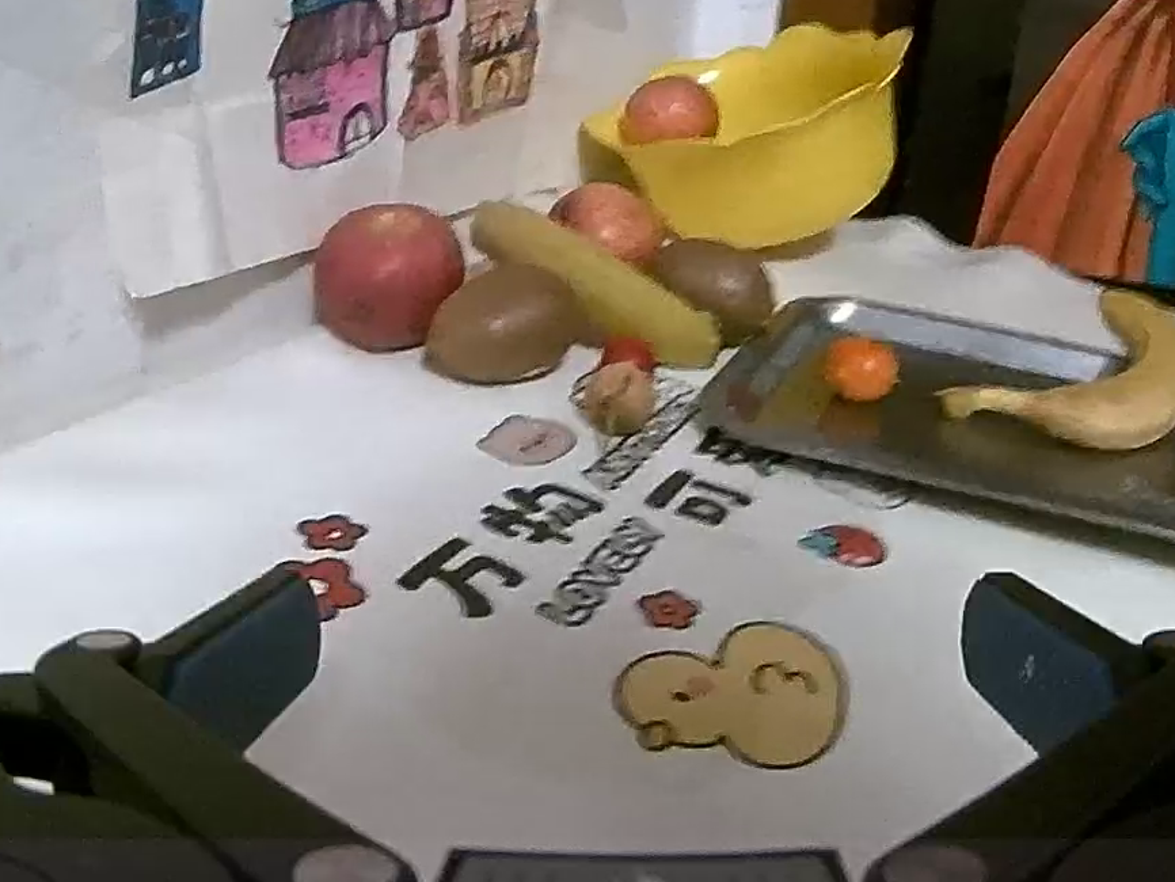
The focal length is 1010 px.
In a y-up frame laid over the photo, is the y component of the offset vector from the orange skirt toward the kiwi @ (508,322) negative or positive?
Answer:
negative
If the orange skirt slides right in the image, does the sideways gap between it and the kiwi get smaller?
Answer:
no
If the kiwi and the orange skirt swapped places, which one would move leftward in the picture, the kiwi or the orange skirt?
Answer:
the orange skirt
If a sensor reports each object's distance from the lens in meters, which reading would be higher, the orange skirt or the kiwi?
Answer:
the orange skirt
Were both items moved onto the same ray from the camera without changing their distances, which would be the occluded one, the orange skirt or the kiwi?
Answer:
the orange skirt
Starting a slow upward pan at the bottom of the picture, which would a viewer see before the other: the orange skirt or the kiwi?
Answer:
the kiwi
